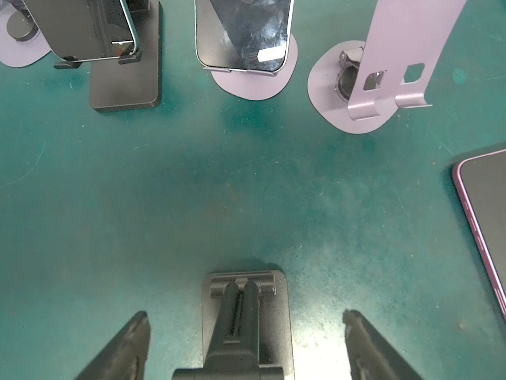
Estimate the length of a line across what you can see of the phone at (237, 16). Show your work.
True size: about 6.9 cm
Opposite edges: (195, 16), (291, 16)
Size in the image = 291 - 195 = 96 px
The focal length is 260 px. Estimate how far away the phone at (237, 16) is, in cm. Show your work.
Depth = focal length * true size / size in the image = 260 * 6.9 / 96 = 18.7 cm
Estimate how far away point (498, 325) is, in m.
0.197
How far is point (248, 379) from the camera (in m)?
0.108
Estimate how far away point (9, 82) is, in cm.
27.5
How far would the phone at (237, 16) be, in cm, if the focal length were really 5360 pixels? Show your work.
Depth = focal length * true size / size in the image = 5360 * 6.9 / 96 = 385.2 cm
